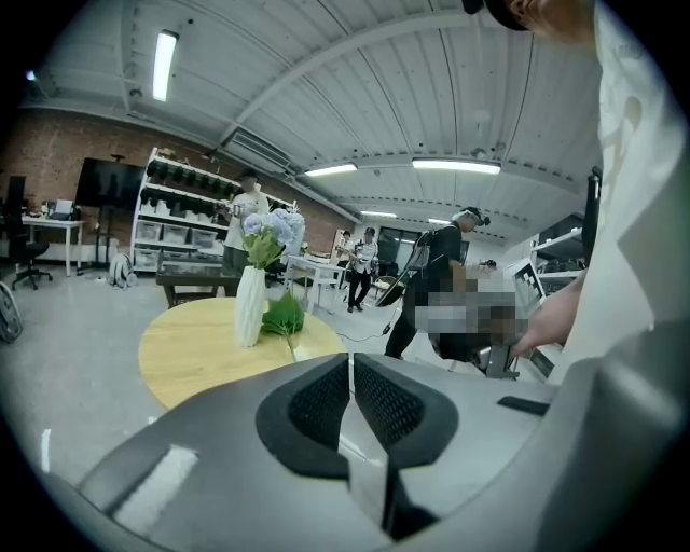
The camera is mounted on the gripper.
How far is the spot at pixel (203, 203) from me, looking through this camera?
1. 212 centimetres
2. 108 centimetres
1.

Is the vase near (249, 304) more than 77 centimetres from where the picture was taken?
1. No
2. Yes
1.

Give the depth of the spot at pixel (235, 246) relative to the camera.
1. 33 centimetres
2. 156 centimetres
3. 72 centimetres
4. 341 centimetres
2.

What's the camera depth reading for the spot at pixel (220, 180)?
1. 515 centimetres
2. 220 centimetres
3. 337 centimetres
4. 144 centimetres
2.

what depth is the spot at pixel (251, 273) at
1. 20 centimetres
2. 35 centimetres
2.

